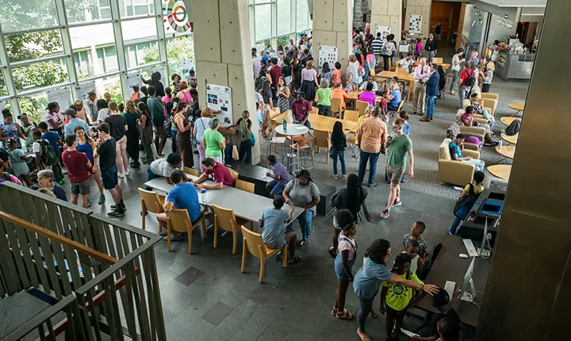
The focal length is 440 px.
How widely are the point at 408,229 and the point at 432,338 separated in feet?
10.1

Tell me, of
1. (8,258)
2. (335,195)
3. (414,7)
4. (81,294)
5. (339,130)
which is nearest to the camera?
(81,294)

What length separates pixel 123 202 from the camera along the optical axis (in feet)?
25.4

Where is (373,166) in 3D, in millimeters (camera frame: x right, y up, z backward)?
(1684, 68, -8312)

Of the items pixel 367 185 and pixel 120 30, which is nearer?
pixel 367 185

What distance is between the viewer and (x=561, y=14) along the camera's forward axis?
3109 mm

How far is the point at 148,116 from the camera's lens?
30.0 ft

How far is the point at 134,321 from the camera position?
11.4 feet

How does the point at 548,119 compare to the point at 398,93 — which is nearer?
the point at 548,119

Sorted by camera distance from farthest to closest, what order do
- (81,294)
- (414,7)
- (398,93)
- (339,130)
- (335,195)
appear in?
(414,7)
(398,93)
(339,130)
(335,195)
(81,294)

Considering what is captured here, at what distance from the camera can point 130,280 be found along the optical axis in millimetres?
3266

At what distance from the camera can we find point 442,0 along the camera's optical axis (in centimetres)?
2314

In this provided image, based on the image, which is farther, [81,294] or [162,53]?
[162,53]

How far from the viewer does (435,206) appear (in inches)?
310

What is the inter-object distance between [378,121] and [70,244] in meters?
5.74

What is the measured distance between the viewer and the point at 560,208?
3.47m

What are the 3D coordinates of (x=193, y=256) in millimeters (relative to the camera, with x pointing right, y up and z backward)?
(-1376, -1282, -6504)

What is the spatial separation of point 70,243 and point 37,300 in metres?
1.32

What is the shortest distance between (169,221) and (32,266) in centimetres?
246

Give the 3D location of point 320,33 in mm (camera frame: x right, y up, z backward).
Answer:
(1155, 4478, -14289)

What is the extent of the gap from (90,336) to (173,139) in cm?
708

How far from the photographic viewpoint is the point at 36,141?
25.9 ft

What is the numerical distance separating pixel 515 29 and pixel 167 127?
633 inches
